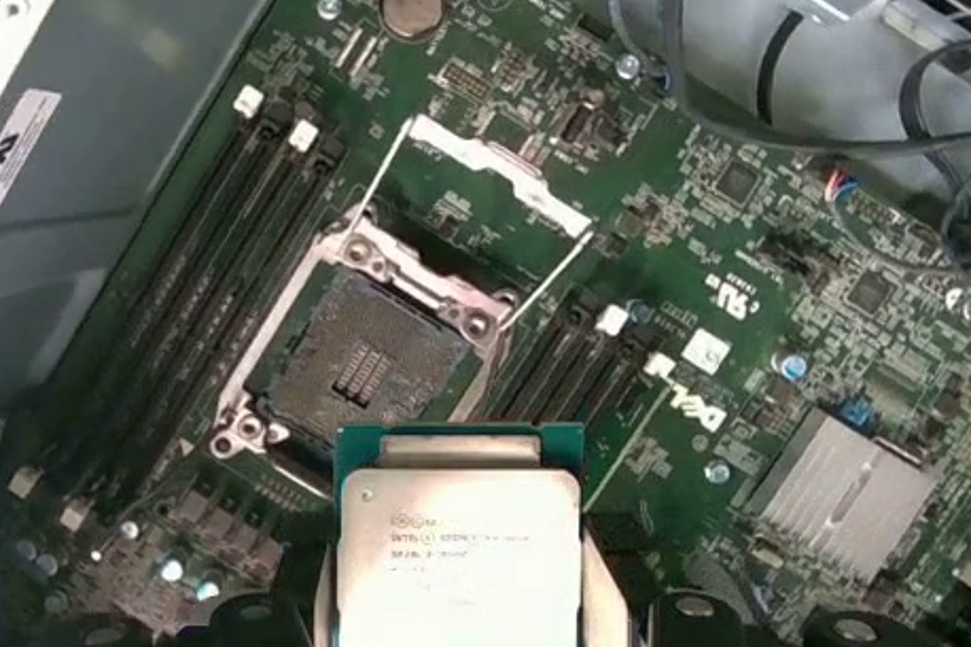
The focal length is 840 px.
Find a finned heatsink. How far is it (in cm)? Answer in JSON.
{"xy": [836, 488], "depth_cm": 27.7}
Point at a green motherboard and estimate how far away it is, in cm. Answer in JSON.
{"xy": [668, 236], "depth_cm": 28.4}
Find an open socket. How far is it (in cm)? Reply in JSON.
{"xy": [372, 351], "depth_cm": 28.7}
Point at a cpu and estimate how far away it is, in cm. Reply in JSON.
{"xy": [463, 567], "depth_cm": 14.4}
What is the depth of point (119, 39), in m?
0.193
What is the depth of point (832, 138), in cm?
29.4
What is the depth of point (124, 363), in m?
0.292
